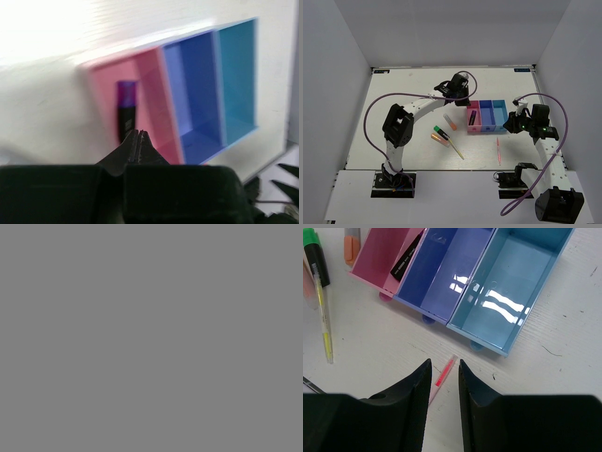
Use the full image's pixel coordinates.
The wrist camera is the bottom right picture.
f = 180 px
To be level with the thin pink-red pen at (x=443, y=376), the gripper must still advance 55 millimeters.
